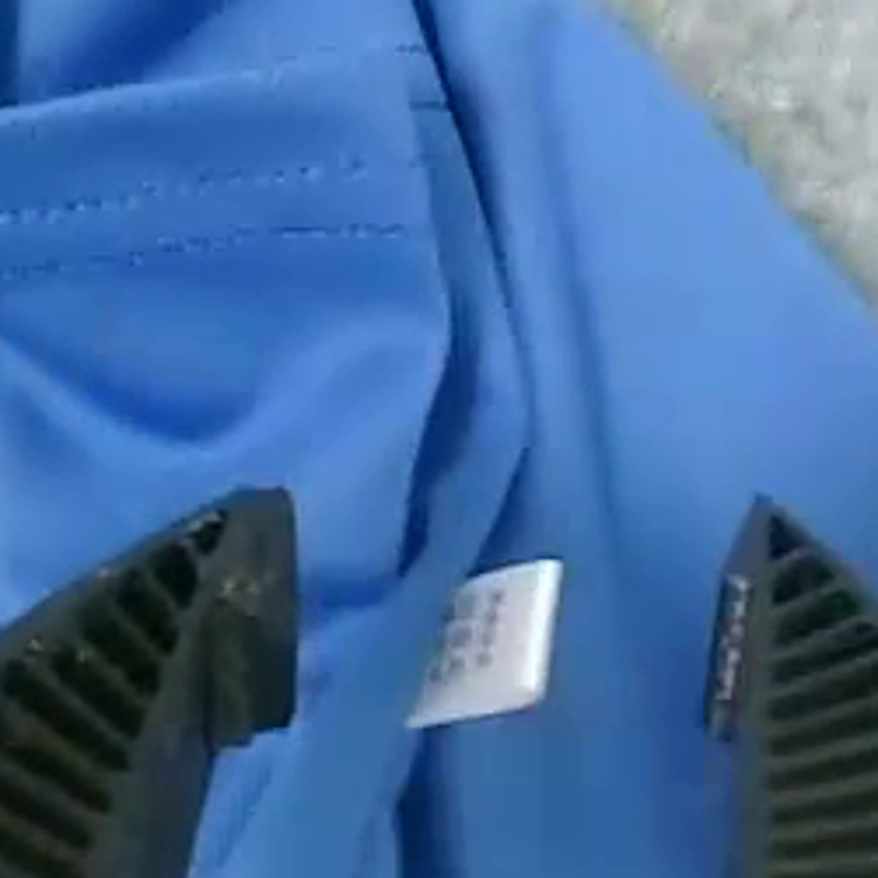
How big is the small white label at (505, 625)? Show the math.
Real size ≈ 1.9 cm
Opposite edges: (471, 720), (529, 562)
Apparent size = sqrt((529 - 471)^2 + (720 - 562)^2) = 168 px
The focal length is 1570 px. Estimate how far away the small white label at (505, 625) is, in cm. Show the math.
Depth = focal length * real size / apparent size = 1570 * 1.9 / 168 = 17.8 cm
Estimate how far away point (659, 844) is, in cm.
18.4
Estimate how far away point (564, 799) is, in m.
0.183
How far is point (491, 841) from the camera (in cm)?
18.1
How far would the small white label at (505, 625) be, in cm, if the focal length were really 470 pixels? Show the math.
Depth = focal length * real size / apparent size = 470 * 1.9 / 168 = 5.3 cm
